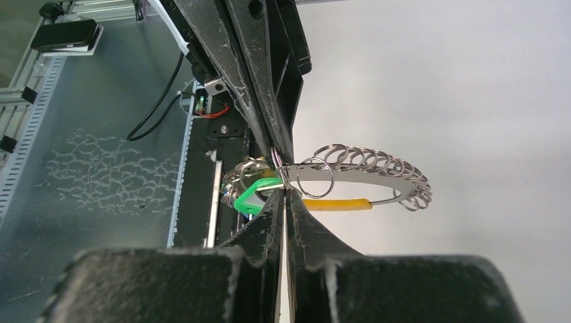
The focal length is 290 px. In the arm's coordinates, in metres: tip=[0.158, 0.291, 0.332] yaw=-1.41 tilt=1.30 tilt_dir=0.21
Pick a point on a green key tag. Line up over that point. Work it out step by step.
Green key tag: at (248, 203)
Going straight down, the gripper lands at: (318, 254)
Offset right in the image ≈ -0.029 m
Offset up in the image ≈ 0.005 m
Image right, in the arm's axes = (cos(yaw), sin(yaw)) = (cos(-1.41), sin(-1.41)) = (0.160, -0.987)
Image up, in the arm's axes = (-sin(yaw), cos(yaw)) = (0.987, 0.160)
Move = offset right × image right + offset up × image up = -0.029 × (0.160, -0.987) + 0.005 × (0.987, 0.160) = (0.000, 0.029) m
Goal = tip + move = (0.158, 0.291) + (0.000, 0.029) = (0.158, 0.320) m
Distance to move = √(0.000² + 0.029²) = 0.029 m
Already lined up (within 0.02 m)? 0.029 ≥ 0.02, so no
